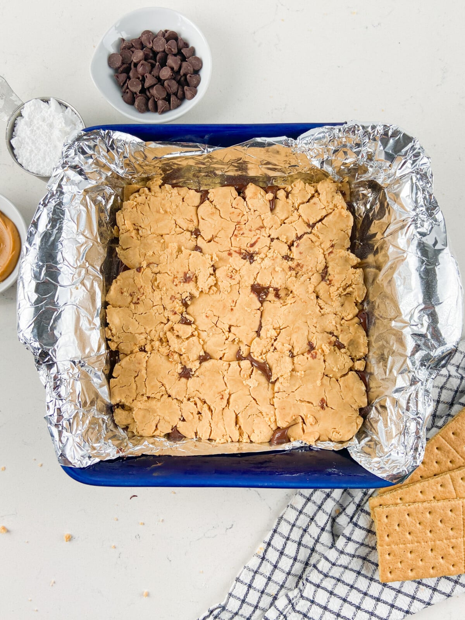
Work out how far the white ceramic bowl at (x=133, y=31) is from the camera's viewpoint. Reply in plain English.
Roughly 558 mm from the viewpoint.
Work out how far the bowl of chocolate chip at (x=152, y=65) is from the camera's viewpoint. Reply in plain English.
Roughly 551 mm from the viewpoint.
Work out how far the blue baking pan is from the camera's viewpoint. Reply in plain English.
Roughly 513 mm from the viewpoint.
